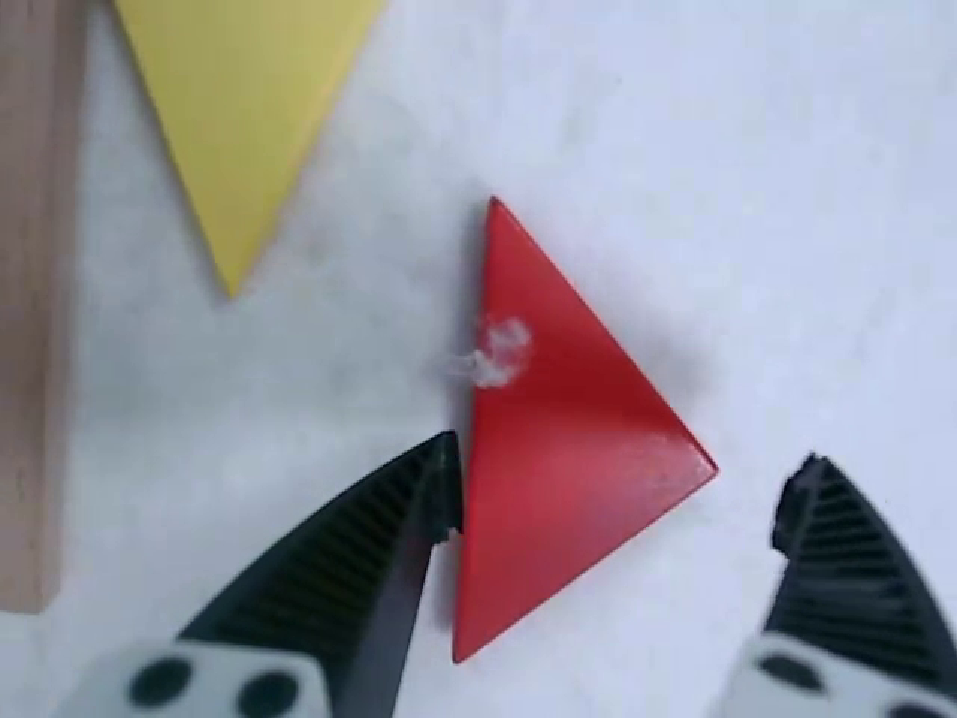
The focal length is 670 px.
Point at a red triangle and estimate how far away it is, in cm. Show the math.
Position in the image: (583, 455)
Edge pixels: (473, 430), (701, 448)
Apparent size = √((701 − 473)² + (448 − 430)²) = 229 px
Physical size ≈ 4.3 cm
Depth = focal length × physical size ÷ apparent size = 670 × 4.3 ÷ 229 = 12.6 cm
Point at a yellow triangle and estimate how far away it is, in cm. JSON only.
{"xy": [244, 75], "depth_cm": 11.0}
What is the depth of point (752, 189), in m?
0.128
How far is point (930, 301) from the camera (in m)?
0.136
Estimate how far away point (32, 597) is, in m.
0.136
